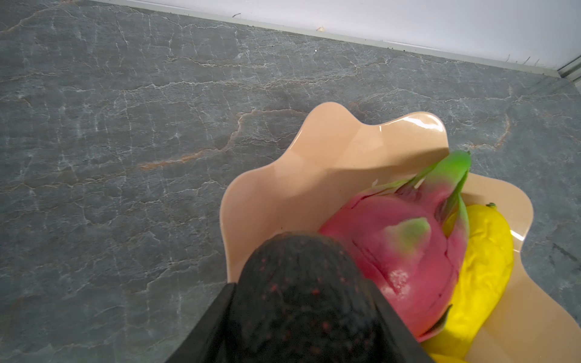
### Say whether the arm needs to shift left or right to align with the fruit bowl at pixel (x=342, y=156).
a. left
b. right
b

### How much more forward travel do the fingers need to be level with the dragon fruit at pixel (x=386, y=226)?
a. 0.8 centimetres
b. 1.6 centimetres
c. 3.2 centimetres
c

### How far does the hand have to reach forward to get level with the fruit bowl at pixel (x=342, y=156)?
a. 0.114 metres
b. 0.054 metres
a

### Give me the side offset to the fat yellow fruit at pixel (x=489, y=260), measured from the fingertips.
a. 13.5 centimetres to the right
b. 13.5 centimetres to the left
a

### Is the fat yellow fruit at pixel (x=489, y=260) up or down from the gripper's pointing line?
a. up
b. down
b

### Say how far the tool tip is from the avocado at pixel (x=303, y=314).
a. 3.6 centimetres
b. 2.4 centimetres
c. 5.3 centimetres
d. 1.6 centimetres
a

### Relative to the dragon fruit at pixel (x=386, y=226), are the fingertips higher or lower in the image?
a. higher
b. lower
b

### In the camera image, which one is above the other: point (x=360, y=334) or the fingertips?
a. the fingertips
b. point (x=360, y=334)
a

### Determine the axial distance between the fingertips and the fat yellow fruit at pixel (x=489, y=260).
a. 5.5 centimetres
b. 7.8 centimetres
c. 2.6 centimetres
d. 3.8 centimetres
d

